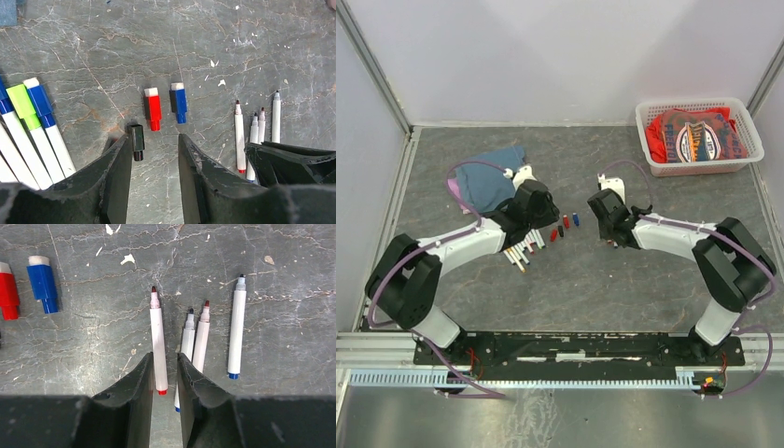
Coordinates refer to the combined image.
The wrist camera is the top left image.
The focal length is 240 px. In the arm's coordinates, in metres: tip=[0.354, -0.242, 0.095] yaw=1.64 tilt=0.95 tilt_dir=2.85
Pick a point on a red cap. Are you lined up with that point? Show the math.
Red cap: at (152, 107)
Going straight down, the gripper lands at: (116, 128)
Gap right in the picture ≈ 0.030 m
Gap up in the picture ≈ 0.019 m
Picture right, in the arm's axes = (cos(yaw), sin(yaw)) = (cos(1.64), sin(1.64)) = (-0.069, 0.998)
Picture up, in the arm's axes = (-sin(yaw), cos(yaw)) = (-0.998, -0.069)
Move = gap right × picture right + gap up × picture up = 0.030 × (-0.069, 0.998) + 0.019 × (-0.998, -0.069) = (-0.021, 0.029) m
Target = tip + move = (0.354, -0.242) + (-0.021, 0.029) = (0.333, -0.213) m
Distance to move = √((-0.021)² + 0.029²) = 0.036 m
Lined up (within 0.02 m)? 0.036 ≥ 0.02, so no
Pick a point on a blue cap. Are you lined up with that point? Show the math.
Blue cap: at (179, 103)
Going straight down, the gripper lands at: (116, 128)
Gap right in the picture ≈ 0.059 m
Gap up in the picture ≈ 0.023 m
Picture right, in the arm's axes = (cos(yaw), sin(yaw)) = (cos(1.64), sin(1.64)) = (-0.069, 0.998)
Picture up, in the arm's axes = (-sin(yaw), cos(yaw)) = (-0.998, -0.069)
Move = gap right × picture right + gap up × picture up = 0.059 × (-0.069, 0.998) + 0.023 × (-0.998, -0.069) = (-0.027, 0.057) m
Target = tip + move = (0.354, -0.242) + (-0.027, 0.057) = (0.327, -0.185) m
Distance to move = √((-0.027)² + 0.057²) = 0.063 m
Lined up (within 0.02 m)? 0.063 ≥ 0.02, so no
